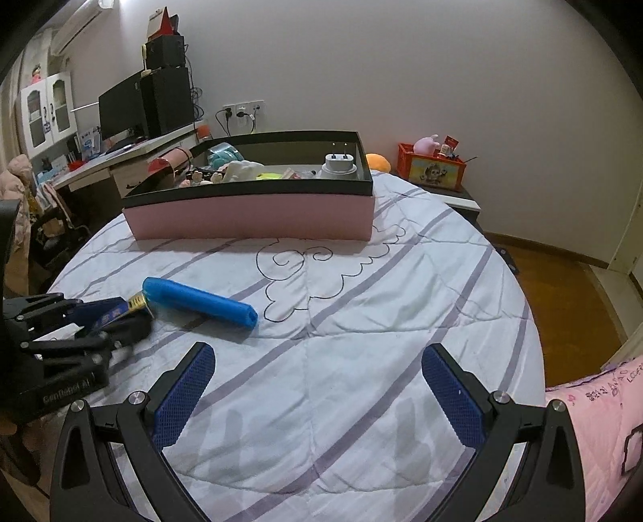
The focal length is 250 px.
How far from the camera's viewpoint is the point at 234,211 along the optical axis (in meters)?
0.21

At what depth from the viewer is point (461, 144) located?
1.05 metres

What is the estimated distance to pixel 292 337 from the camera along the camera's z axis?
0.491 ft

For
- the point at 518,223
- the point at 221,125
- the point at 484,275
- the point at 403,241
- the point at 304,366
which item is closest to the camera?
the point at 304,366

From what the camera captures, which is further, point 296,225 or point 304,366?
point 296,225

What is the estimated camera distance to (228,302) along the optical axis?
0.15 metres

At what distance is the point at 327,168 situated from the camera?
23.9 cm

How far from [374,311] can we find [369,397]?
0.06 metres

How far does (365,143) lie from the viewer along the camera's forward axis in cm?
116.1

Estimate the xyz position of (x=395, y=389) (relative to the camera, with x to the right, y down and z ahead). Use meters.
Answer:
(0.043, 0.062, 0.120)

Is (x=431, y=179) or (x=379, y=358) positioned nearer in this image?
(x=379, y=358)

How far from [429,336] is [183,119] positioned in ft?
4.69

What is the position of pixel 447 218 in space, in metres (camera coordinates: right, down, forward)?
(0.149, -0.065, 0.249)

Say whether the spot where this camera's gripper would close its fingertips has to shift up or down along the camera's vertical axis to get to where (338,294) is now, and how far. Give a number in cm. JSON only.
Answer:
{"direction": "up", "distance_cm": 2.3}

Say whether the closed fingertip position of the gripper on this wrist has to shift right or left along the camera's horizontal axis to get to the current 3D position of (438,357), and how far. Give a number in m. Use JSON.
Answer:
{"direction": "right", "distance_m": 0.050}

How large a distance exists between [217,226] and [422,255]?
7.57 inches

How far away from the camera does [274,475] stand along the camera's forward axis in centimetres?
8.8

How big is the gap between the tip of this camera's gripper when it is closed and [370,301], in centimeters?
5.5

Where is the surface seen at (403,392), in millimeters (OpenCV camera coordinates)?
(47, 63, 118)

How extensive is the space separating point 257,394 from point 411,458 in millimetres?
88

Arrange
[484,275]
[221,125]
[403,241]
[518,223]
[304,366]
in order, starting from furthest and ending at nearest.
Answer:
[518,223] → [221,125] → [403,241] → [484,275] → [304,366]

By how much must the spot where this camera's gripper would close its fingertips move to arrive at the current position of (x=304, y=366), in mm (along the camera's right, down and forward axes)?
(-8, 15, 6)

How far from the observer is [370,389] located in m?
0.12

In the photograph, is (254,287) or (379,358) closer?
(379,358)

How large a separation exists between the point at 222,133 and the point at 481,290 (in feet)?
4.80

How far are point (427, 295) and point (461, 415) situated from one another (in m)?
0.11

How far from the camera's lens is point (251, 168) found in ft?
0.69
